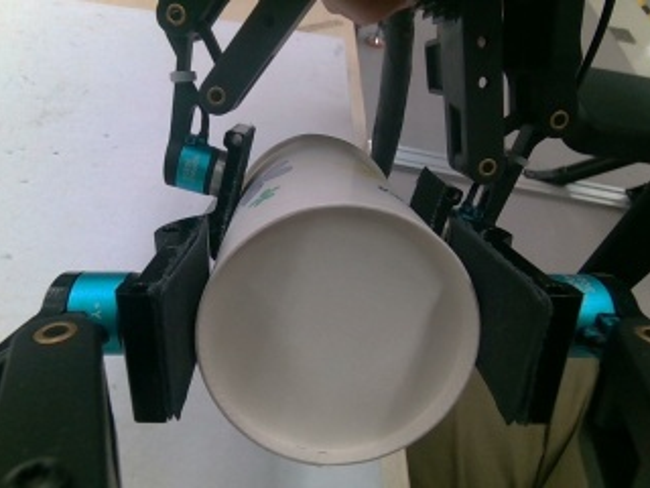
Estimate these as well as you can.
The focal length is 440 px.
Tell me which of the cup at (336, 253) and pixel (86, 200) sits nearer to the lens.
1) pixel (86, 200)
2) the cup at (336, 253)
2
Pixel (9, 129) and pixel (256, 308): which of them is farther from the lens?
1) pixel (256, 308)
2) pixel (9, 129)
2
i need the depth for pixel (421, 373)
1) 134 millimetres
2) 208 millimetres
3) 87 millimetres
3
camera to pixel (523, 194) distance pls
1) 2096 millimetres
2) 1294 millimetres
2
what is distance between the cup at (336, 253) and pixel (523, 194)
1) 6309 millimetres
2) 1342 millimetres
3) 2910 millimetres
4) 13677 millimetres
2
